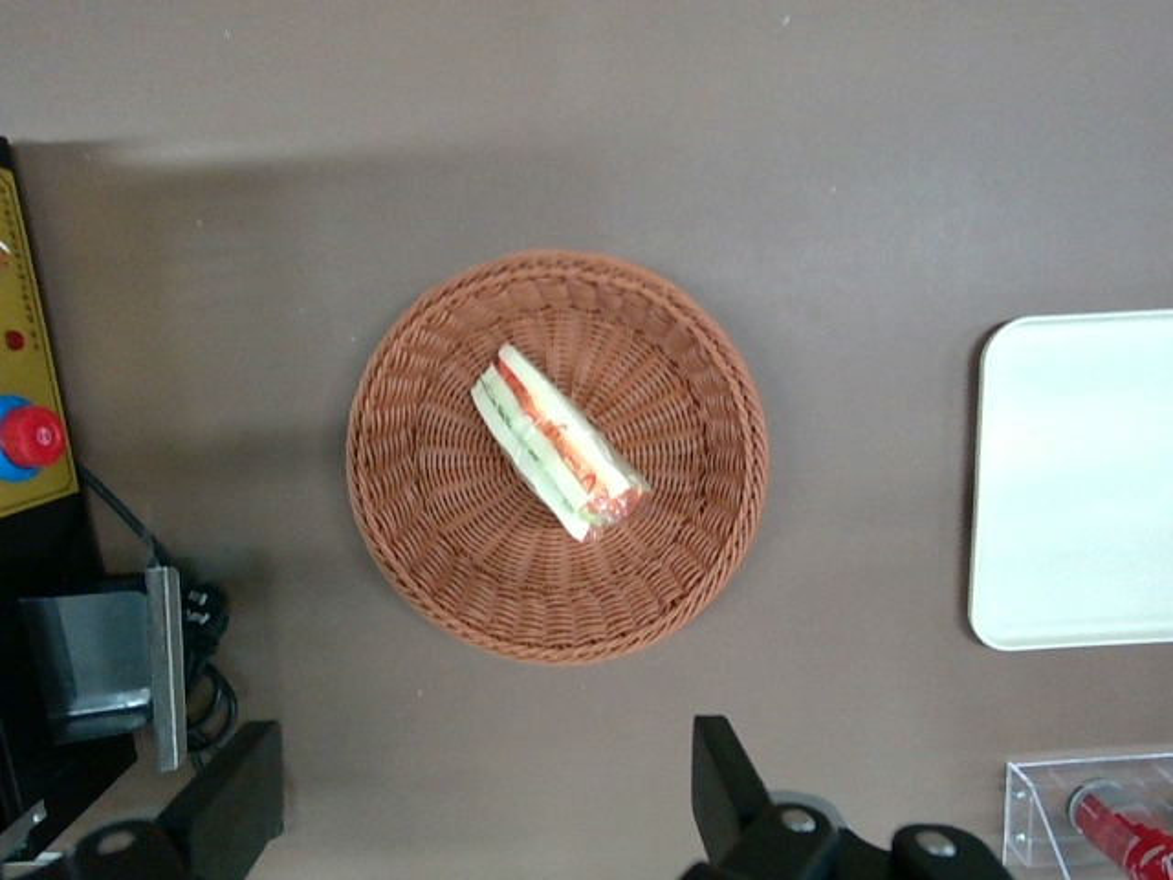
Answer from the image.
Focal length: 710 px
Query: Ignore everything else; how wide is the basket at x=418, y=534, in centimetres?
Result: roughly 29.5 centimetres
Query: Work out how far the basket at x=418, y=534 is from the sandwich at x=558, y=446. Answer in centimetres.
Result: roughly 15.4 centimetres
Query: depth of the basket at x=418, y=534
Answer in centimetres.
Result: roughly 53.8 centimetres
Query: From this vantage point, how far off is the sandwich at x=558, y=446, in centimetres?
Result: roughly 45.2 centimetres
